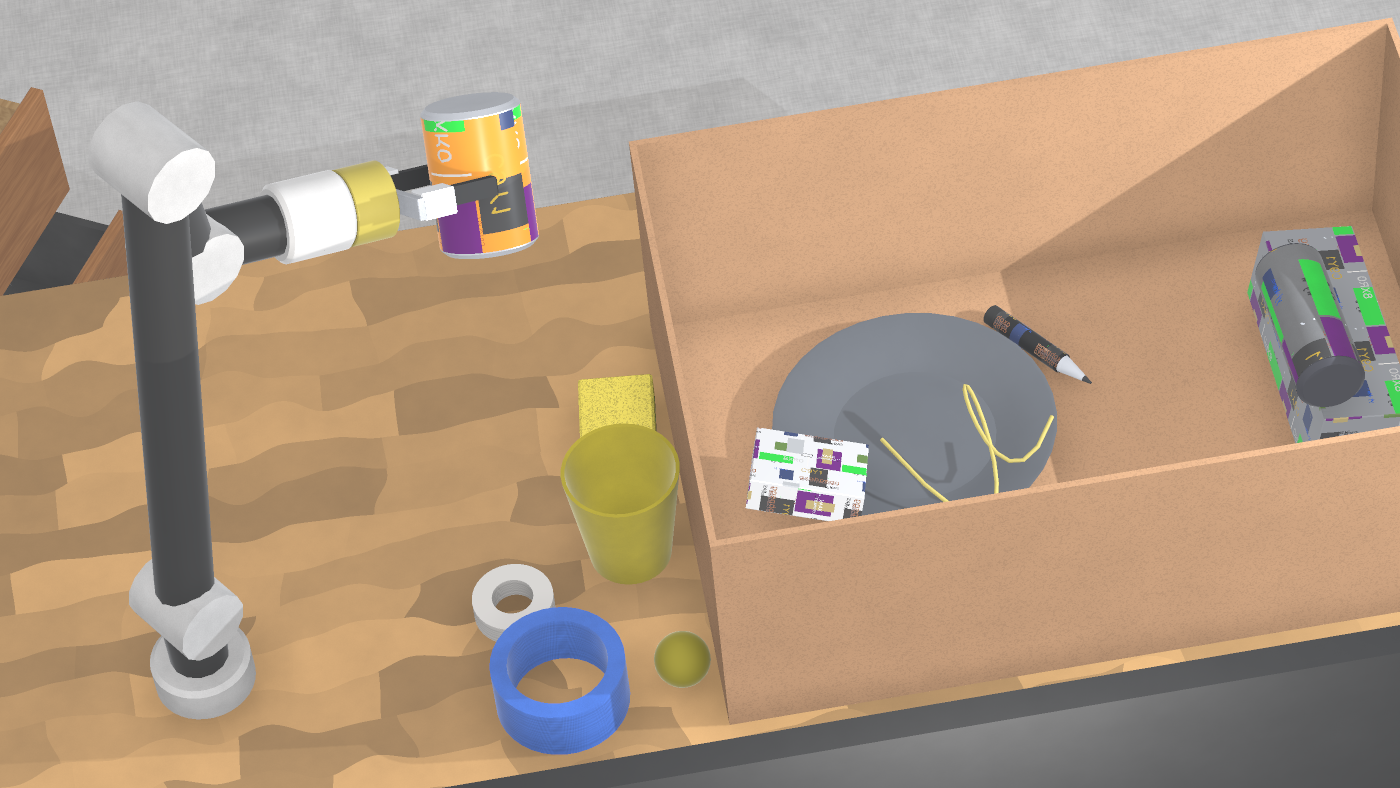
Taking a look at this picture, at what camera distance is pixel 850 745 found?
2.531 metres

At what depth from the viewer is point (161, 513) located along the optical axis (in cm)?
306.9

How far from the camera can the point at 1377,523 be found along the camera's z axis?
10.229 feet

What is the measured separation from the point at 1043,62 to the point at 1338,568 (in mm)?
1640

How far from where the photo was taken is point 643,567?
3.256 m

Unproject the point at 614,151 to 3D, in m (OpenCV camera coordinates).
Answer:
(-0.094, -0.266, 4.672)

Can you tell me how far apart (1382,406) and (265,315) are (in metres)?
0.909

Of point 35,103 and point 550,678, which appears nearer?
point 550,678

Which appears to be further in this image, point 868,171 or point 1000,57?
point 1000,57

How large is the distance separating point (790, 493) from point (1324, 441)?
0.429 meters

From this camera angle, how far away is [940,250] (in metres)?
3.415

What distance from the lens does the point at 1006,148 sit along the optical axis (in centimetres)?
333.4

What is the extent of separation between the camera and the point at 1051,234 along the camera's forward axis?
3.421 metres

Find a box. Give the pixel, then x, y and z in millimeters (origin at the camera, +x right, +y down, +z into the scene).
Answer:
(807, 476), at (82, 63, 3249)

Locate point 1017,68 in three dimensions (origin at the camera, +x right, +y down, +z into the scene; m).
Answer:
(0.352, -0.361, 4.710)

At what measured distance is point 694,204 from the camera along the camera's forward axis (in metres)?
3.327

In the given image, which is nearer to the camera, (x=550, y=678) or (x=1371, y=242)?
(x=550, y=678)

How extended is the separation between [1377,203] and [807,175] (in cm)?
47.7
